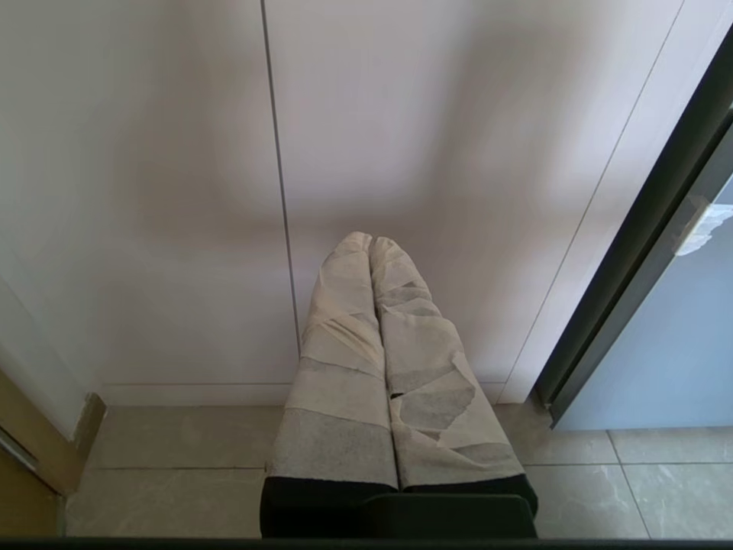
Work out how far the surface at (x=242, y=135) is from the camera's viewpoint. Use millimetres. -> 638
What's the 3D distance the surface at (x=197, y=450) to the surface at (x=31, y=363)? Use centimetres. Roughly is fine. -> 39
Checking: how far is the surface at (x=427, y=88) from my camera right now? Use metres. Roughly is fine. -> 0.62
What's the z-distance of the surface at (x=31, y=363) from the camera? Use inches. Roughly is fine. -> 33
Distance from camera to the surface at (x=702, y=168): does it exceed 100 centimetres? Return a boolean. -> false
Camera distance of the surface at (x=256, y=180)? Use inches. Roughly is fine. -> 27
